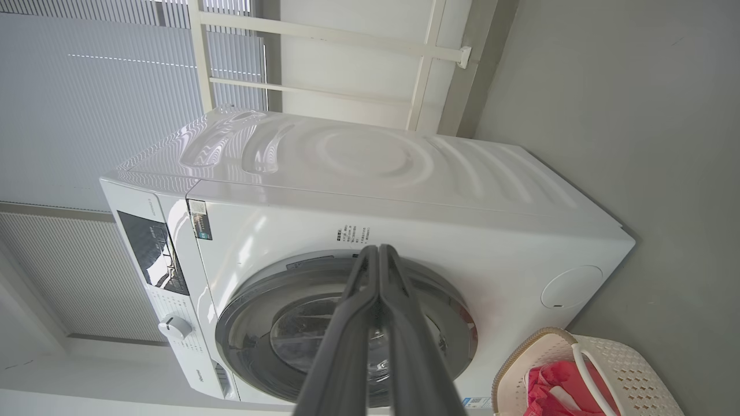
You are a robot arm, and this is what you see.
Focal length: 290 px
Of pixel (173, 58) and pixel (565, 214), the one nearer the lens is pixel (565, 214).
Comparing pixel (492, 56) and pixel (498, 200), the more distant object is pixel (492, 56).
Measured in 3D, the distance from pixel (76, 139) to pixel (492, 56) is 73.7 inches.
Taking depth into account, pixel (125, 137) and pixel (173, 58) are 18.3 inches apart.
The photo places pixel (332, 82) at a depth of 47.1 inches.
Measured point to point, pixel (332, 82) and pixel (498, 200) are 39.0 inches apart.
